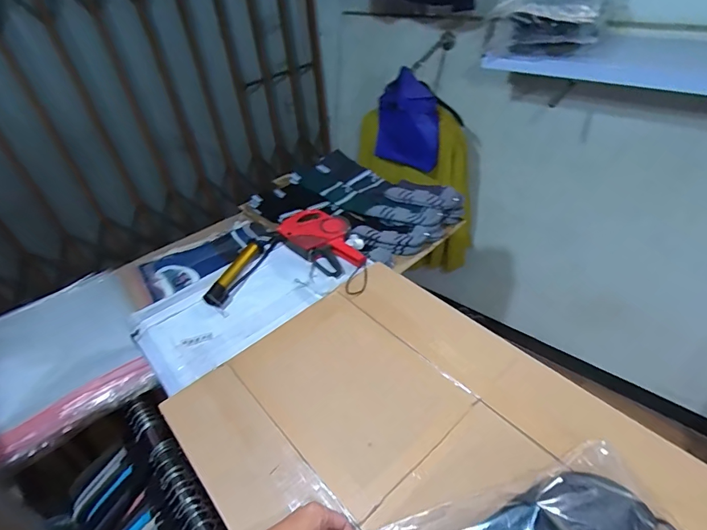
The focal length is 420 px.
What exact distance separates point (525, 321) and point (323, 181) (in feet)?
3.587

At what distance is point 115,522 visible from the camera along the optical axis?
0.833 metres

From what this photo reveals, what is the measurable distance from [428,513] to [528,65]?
1307 millimetres

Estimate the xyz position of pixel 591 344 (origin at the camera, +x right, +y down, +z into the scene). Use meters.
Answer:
(0.961, 0.320, 1.696)

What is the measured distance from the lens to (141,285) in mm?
1089

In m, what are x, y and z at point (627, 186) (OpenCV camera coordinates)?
(0.984, -0.282, 1.512)

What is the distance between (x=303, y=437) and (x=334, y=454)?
5.5 cm

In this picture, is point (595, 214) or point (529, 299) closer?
point (595, 214)

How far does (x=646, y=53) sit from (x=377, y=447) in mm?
1394

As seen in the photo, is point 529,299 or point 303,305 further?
point 529,299

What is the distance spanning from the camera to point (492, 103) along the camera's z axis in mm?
1616

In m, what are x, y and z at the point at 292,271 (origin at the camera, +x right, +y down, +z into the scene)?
(-0.135, 0.015, 0.933)

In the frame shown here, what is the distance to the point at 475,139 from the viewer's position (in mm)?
1732

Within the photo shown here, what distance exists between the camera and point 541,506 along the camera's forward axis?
0.460 metres

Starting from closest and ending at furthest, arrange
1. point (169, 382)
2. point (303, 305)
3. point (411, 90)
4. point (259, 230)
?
point (169, 382) < point (303, 305) < point (259, 230) < point (411, 90)

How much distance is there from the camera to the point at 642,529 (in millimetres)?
458

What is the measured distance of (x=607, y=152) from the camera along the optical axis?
149.3 centimetres

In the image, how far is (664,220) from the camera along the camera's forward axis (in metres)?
1.480

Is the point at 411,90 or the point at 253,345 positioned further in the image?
the point at 411,90

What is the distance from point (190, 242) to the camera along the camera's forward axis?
1.243m

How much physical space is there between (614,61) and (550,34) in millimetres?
311

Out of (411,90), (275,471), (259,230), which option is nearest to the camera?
(275,471)

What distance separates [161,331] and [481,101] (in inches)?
55.56
